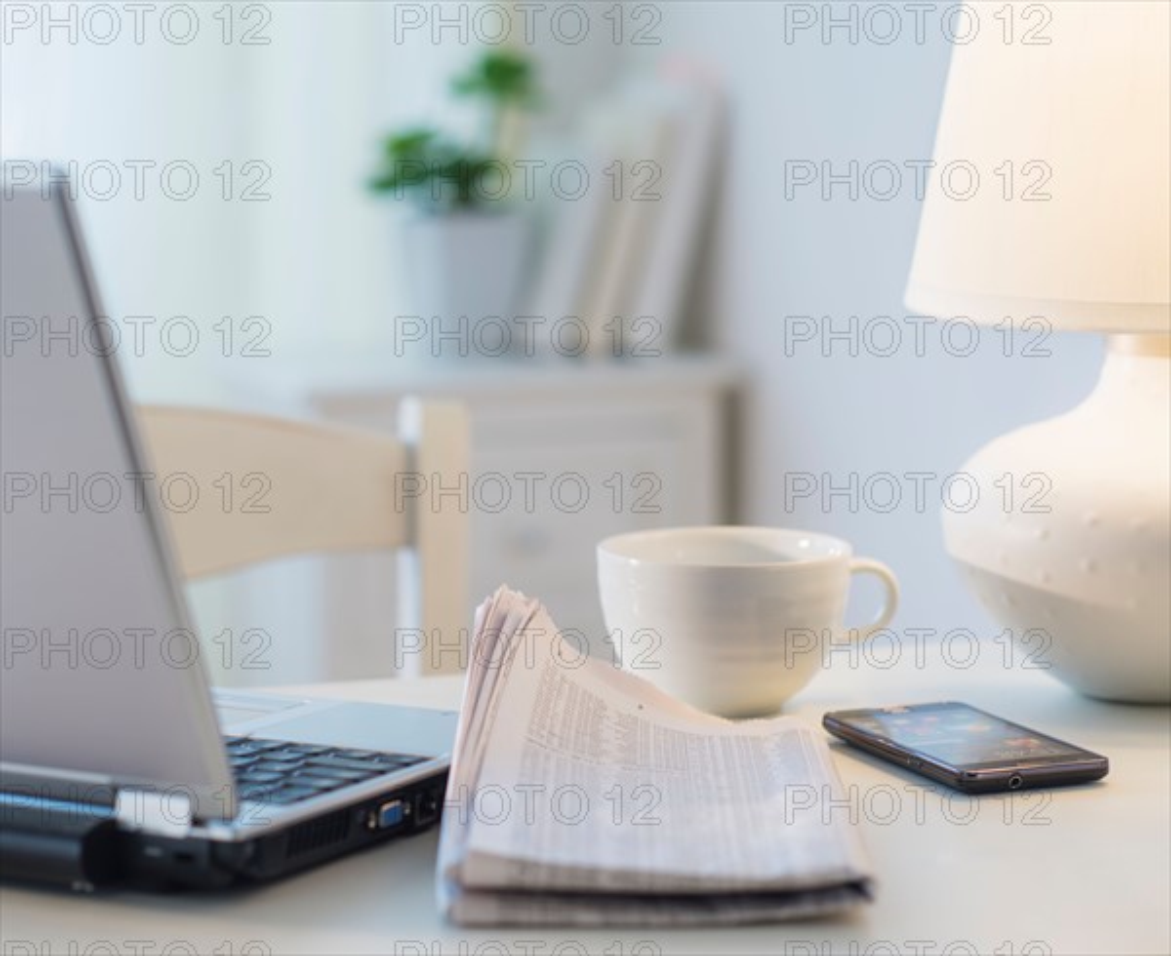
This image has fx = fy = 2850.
How far is the laptop keyboard at (303, 767) away from the smartphone at (965, 748)?
=> 0.29 metres
Depth to the white plant pot at (465, 272), please.
=> 2.50 metres
What's the depth of the folded newspaper at (629, 798) in this frame?
=> 1.08 metres
Can you tell how far the laptop keyboard at (303, 767) is from the camera?
=> 1.10 metres
Is the smartphone at (965, 748) further away from the camera than the spot at (730, 492)? True or false?
=> false
